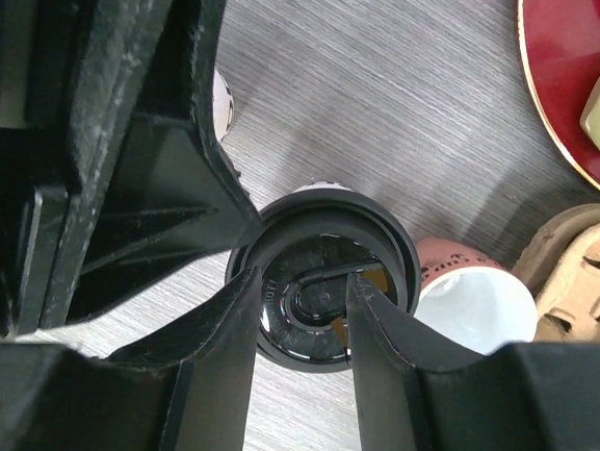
Quick sanity check: the point at (x=1, y=293) more than 20 centimeters out from the camera? Answer yes or no.
no
Taking depth into account, what's the distance between the point at (x=272, y=154) and the point at (x=427, y=66) (cm)?
11.7 centimeters
How far away from the viewer does the point at (x=427, y=66) sit (cm)?
26.2 centimeters
Which has the larger distance to the camera, the point at (x=578, y=244) or the point at (x=180, y=231)?
the point at (x=578, y=244)
In this image, which is closer: the point at (x=336, y=391) or the point at (x=272, y=154)?
the point at (x=272, y=154)
How far away does the point at (x=566, y=227) sit from the point where this was shot (cm)?
22.8 centimeters
Estimate, in the real 3D scene, the distance from the point at (x=1, y=293) to the point at (x=566, y=227). Measure in cm.
25.9 centimeters
